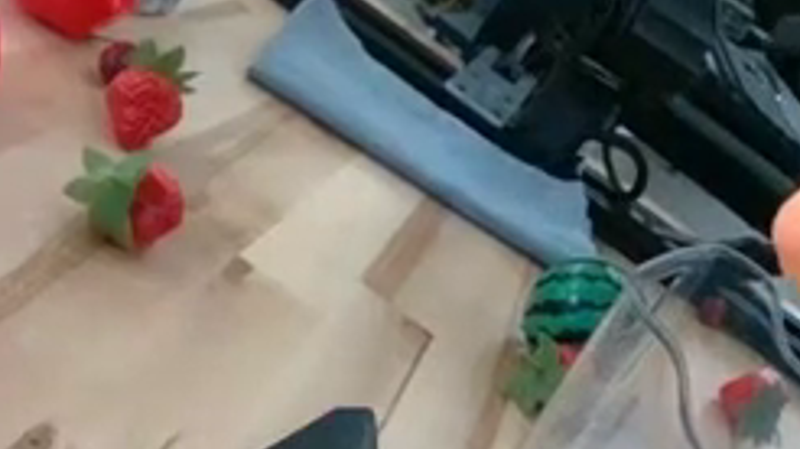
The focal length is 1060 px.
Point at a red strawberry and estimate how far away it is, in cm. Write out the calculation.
Position in the image: (128, 193)
Endpoints: (87, 176), (178, 226)
Size in pixels = sqrt((178 - 87)^2 + (226 - 176)^2) = 104 px
Real size ≈ 3.1 cm
Distance = focal length * real size / size in pixels = 1060 * 3.1 / 104 = 31.6 cm
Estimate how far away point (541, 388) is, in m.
0.40
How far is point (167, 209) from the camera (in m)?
0.34
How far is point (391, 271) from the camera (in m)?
0.40
